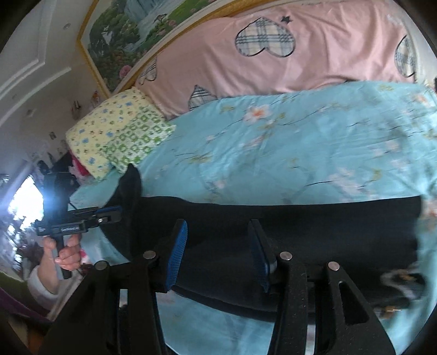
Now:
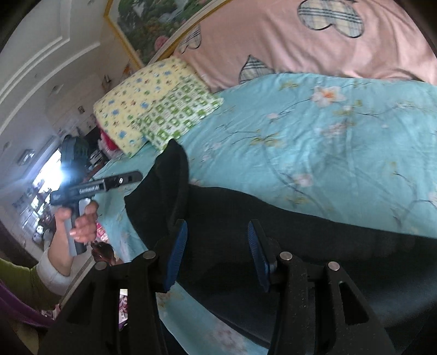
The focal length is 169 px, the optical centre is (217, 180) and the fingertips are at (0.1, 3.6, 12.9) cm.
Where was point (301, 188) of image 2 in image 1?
[218, 190]
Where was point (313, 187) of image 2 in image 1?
[225, 188]
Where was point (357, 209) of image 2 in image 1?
[252, 198]
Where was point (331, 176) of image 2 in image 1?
[240, 178]
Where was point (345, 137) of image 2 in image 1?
[259, 147]
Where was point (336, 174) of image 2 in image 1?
[244, 176]
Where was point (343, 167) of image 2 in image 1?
[250, 170]
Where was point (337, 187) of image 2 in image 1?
[242, 185]
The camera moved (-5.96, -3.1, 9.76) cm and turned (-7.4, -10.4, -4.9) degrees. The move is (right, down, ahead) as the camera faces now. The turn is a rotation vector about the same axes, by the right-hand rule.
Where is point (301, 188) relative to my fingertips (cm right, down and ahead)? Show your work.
Match in image 1: (218, 190)
Lens distortion: too large to triangulate
Depth ~ 21.6 cm
Right of the camera ~ 11.9 cm
Down from the camera ~ 1.1 cm
Offset = (right, down, depth) - fingertips = (11.9, 1.1, 21.6) - (0.1, 3.6, 12.9) = (11.8, -2.5, 8.7) cm
Between the fingers? no
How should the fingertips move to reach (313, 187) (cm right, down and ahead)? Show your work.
Match in image 1: (225, 188)
Lens distortion: too large to triangulate
Depth ~ 20.3 cm
Right of the camera ~ 13.2 cm
Down from the camera ~ 0.9 cm
Offset = (right, down, depth) - fingertips = (13.2, 0.9, 20.3) - (0.1, 3.6, 12.9) = (13.1, -2.7, 7.4) cm
Between the fingers? no
